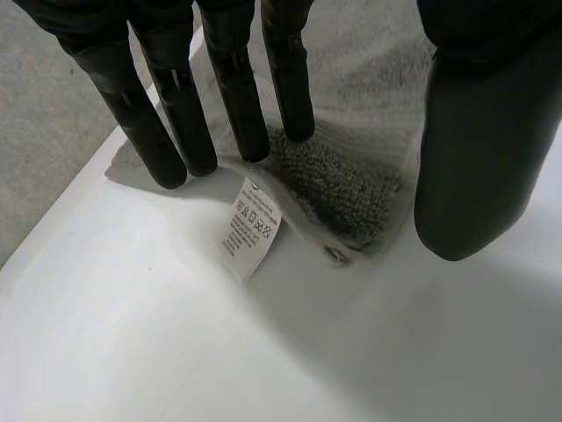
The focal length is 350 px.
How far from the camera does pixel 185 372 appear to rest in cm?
15.8

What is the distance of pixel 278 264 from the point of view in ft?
0.522

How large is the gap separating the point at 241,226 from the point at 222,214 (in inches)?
1.13

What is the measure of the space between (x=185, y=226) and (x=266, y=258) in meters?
0.088

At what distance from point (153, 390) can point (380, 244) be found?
5.06 inches

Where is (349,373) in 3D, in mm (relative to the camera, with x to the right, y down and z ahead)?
(22, 52, 113)

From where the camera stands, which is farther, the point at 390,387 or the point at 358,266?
the point at 358,266

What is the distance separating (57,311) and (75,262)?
53 mm

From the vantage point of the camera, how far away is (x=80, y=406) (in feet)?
0.642

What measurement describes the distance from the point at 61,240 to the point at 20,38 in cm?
32.5

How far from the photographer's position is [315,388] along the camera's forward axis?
11.7 cm

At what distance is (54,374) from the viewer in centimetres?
23.5

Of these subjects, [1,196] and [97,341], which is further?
[1,196]

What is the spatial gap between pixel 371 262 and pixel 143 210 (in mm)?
224

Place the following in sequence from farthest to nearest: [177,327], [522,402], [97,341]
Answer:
1. [97,341]
2. [177,327]
3. [522,402]

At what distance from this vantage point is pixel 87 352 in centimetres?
22.4

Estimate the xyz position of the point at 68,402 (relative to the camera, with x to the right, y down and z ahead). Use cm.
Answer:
(-12.8, 11.3, 20.5)

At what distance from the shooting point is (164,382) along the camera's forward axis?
163 mm

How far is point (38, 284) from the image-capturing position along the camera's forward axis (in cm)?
36.9

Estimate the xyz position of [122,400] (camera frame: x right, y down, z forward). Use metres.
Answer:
(-0.082, 0.096, 0.176)

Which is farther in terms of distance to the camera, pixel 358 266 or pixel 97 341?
pixel 97 341

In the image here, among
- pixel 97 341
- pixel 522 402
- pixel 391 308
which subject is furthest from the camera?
pixel 97 341

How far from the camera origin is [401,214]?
0.131m
